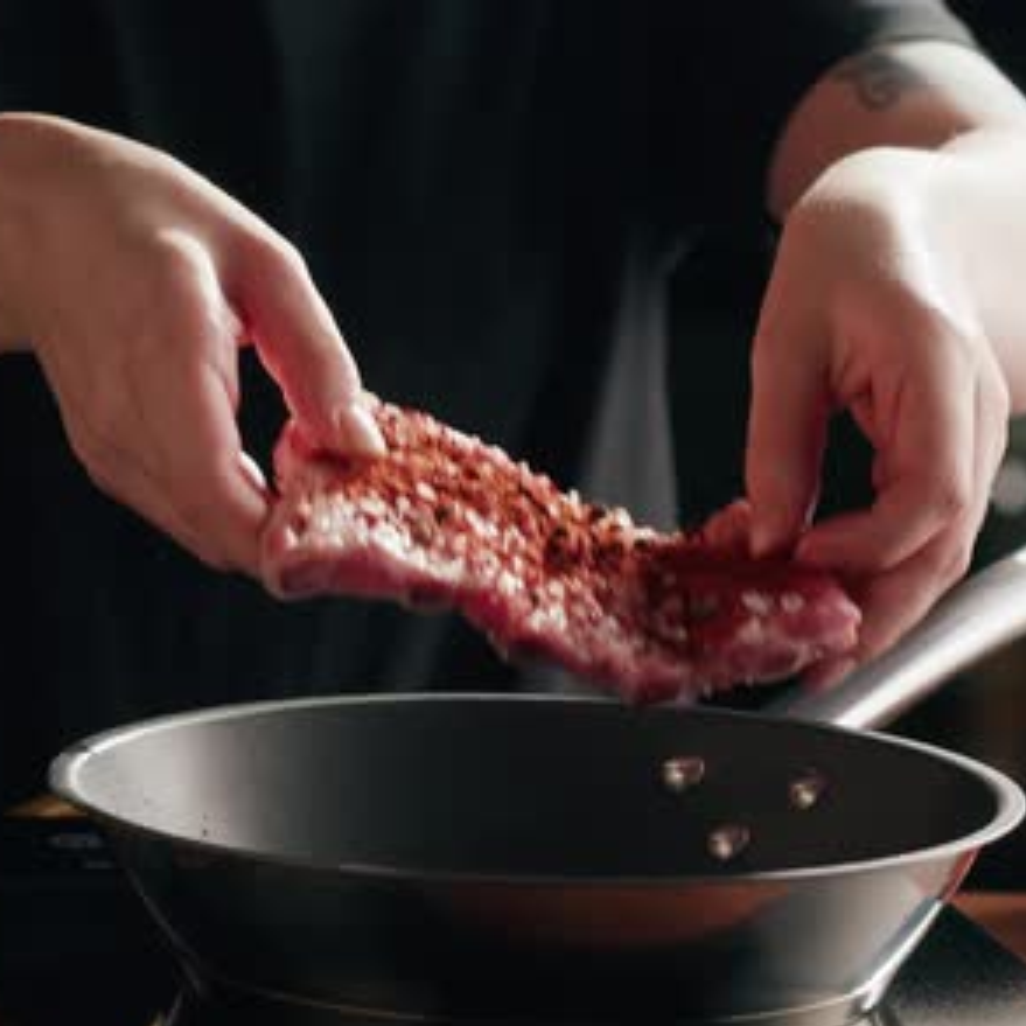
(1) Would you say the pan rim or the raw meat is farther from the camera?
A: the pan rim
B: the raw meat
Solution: B
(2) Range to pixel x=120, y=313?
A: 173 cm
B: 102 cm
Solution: B
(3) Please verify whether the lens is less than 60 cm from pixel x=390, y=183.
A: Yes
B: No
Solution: B
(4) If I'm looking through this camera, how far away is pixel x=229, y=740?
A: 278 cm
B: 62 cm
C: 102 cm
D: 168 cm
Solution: C
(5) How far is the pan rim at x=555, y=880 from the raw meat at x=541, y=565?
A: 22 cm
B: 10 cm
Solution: A
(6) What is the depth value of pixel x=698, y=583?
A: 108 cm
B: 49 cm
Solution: A
